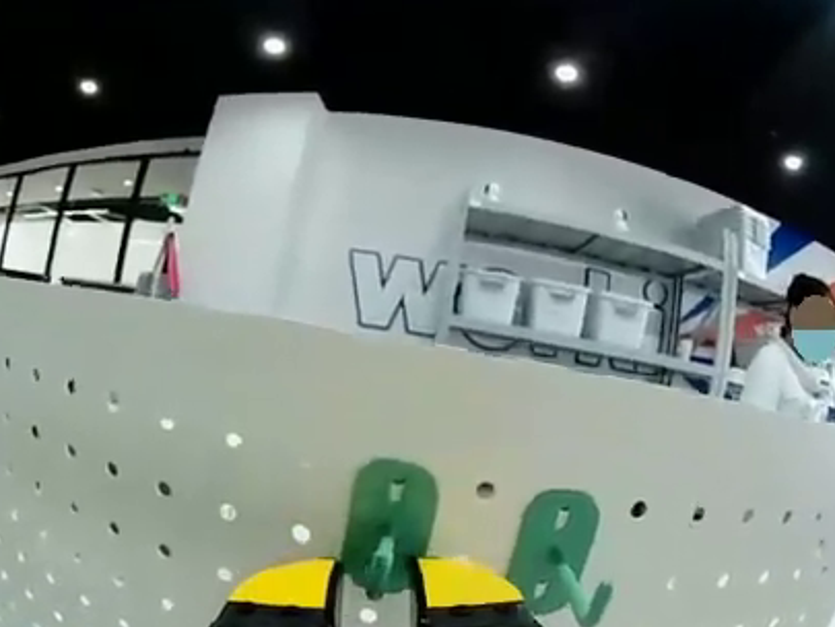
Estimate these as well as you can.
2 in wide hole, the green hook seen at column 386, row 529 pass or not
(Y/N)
Y.

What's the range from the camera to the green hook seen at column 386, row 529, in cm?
12 cm or so.

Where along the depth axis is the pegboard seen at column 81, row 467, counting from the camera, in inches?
I'd say 6 in.

